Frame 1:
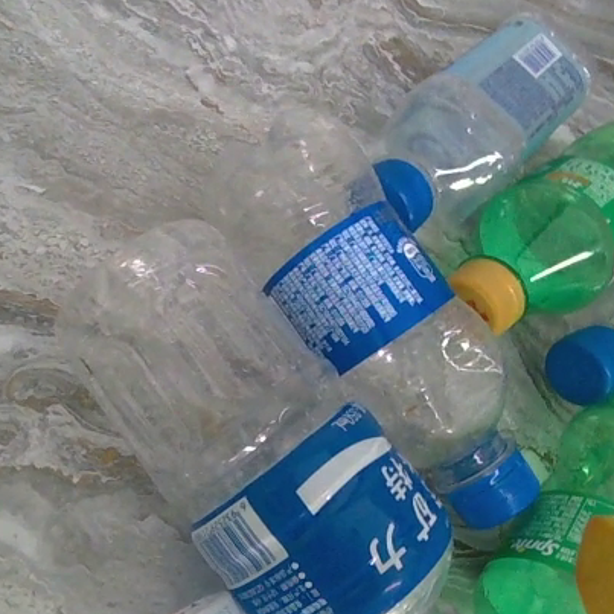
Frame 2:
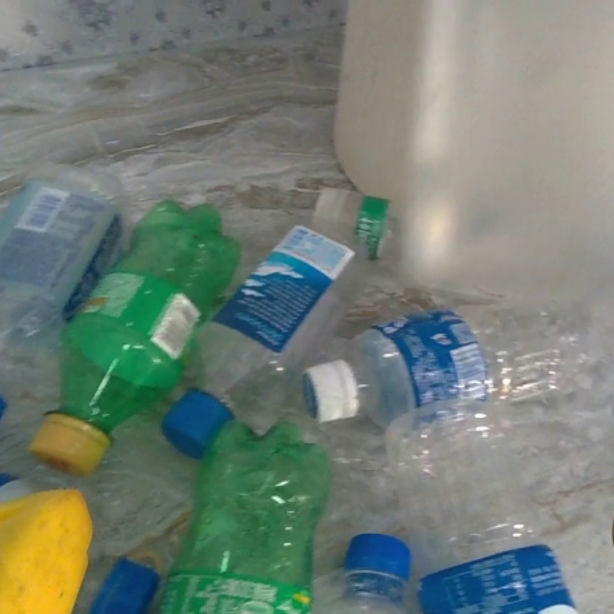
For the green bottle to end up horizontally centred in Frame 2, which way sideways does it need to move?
Right
